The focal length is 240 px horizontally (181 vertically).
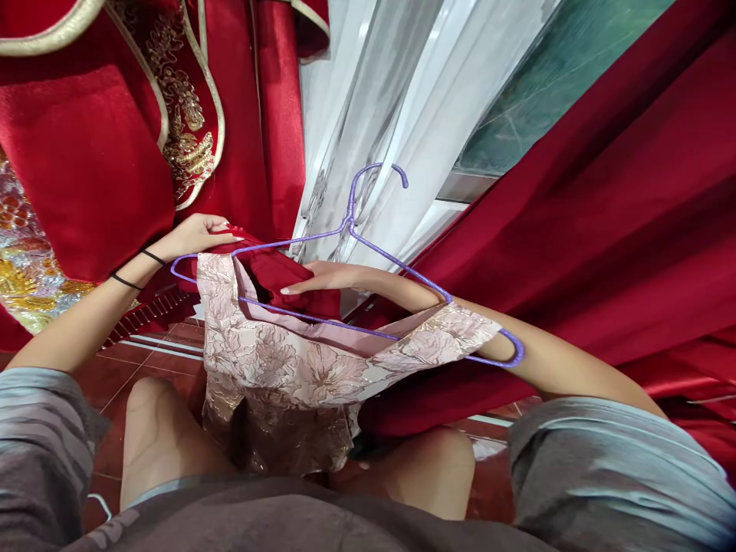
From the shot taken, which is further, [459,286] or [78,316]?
[459,286]

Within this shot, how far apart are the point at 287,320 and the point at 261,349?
66 millimetres

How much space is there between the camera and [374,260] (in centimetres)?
67.1

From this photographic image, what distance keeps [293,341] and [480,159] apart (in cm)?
68.4

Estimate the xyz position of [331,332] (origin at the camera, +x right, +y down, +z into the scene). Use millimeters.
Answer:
(-53, 111, 361)

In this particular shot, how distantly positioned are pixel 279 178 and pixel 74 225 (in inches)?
14.03

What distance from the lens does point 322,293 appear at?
1.074 feet

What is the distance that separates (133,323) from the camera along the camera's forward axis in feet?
1.01

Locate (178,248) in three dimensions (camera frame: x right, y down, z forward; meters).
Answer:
(-0.223, -0.046, 0.238)

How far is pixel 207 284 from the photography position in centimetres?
26.5

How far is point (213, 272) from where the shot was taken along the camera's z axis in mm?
257

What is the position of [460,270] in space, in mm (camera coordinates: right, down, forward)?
(162, -14, 553)

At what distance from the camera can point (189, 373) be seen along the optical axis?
84.2cm

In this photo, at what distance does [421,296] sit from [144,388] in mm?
609

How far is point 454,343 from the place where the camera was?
10.89 inches

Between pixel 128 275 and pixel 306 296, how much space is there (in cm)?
22.6

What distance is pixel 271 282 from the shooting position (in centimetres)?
29.9

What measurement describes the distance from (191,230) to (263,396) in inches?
15.40

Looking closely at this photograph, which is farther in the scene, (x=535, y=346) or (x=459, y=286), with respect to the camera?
(x=459, y=286)

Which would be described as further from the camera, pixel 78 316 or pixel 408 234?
pixel 408 234

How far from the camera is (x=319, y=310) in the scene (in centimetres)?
33.9
